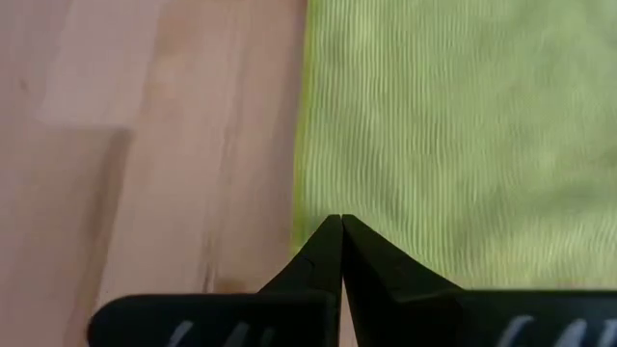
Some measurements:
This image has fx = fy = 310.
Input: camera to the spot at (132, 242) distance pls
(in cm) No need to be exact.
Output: 12 cm
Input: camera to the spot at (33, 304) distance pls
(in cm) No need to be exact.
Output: 12 cm
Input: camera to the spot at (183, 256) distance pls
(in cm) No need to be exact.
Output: 12 cm
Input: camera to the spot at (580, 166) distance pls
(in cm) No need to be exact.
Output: 13 cm
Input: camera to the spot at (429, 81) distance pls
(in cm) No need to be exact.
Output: 14 cm
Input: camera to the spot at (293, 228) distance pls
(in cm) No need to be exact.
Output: 12 cm
